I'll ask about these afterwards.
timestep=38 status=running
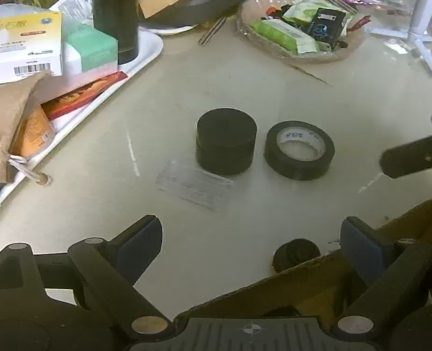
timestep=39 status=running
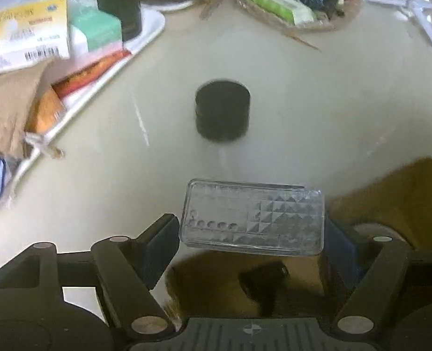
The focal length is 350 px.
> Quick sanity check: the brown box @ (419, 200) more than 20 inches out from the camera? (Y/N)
N
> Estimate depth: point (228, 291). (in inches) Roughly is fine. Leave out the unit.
10
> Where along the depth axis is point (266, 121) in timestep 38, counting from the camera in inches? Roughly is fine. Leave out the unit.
16
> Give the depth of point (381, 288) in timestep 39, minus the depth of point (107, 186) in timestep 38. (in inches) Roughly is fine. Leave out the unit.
-10
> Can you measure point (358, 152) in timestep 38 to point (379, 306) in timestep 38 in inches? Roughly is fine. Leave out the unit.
13
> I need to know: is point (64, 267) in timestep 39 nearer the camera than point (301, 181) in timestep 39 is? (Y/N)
Y
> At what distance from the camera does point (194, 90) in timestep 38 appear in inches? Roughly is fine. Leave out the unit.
17
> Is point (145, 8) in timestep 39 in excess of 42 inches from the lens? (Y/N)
N
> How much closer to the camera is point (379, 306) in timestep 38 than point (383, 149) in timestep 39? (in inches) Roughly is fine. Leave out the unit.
12
